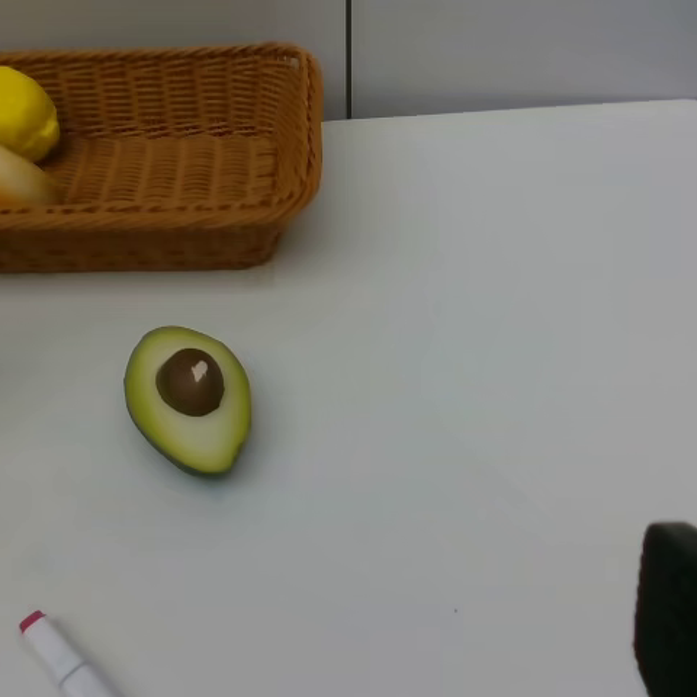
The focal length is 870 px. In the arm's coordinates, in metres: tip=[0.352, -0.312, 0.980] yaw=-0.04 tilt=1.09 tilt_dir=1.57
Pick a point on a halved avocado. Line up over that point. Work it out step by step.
Halved avocado: pixel (188, 392)
Going straight down, the gripper lands: below the picture
Offset right in the picture ≈ -0.068 m
Offset up in the picture ≈ 0.215 m
Picture right, in the arm's axes = (cos(yaw), sin(yaw)) = (cos(-0.04), sin(-0.04)) = (0.999, -0.040)
Picture up, in the arm's axes = (-sin(yaw), cos(yaw)) = (0.040, 0.999)
Move = offset right × picture right + offset up × picture up = -0.068 × (0.999, -0.040) + 0.215 × (0.040, 0.999) = (-0.059, 0.218) m
Goal = tip + move = (0.352, -0.312) + (-0.059, 0.218) = (0.293, -0.094) m
Distance to move = √((-0.059)² + 0.218²) = 0.226 m
Already lined up (within 0.02 m)? 0.226 ≥ 0.02, so no
